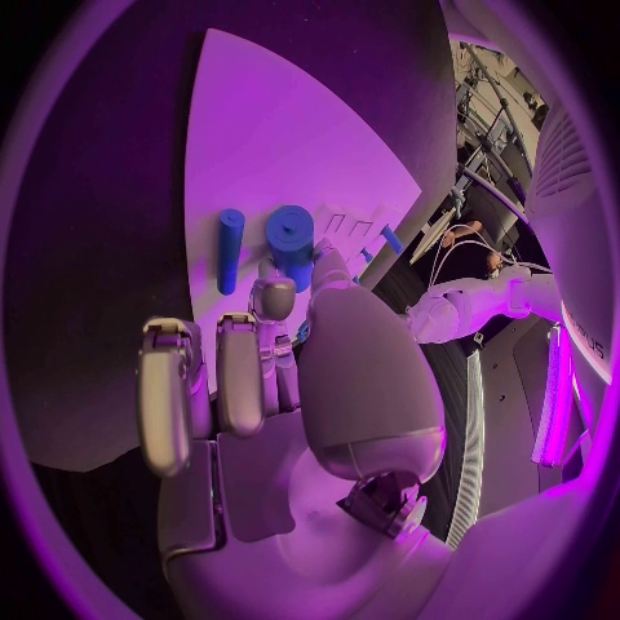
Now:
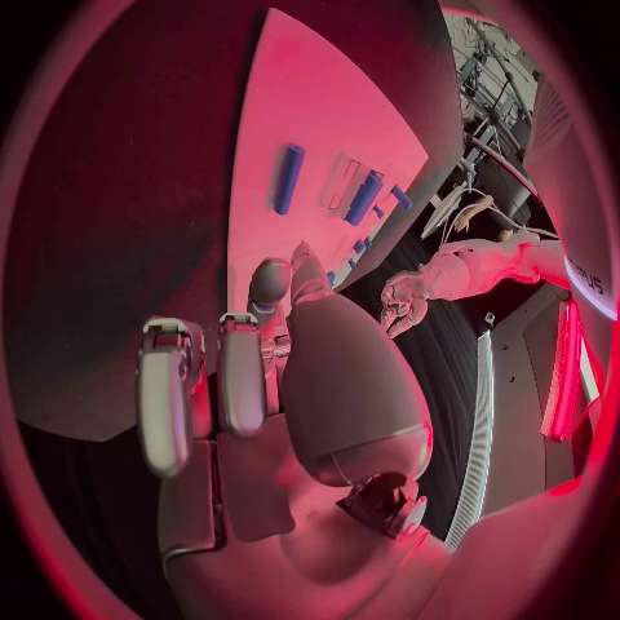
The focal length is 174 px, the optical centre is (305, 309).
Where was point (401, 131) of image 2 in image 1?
[393, 170]
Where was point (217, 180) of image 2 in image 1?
[164, 257]
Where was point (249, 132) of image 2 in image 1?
[194, 198]
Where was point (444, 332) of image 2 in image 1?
[434, 357]
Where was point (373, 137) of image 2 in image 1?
[362, 180]
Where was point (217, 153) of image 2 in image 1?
[157, 228]
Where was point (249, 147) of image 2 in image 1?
[198, 216]
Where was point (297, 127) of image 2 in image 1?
[261, 181]
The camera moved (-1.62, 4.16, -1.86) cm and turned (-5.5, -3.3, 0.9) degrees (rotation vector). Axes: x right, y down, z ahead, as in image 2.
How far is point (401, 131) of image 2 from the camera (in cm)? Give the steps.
Same point in image 1: (393, 170)
Lens distortion: too large to triangulate
Depth by eye ≈ 16.3 cm
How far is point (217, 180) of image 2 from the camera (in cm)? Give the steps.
Same point in image 1: (164, 257)
Lens distortion: too large to triangulate
Depth by eye ≈ 10.0 cm
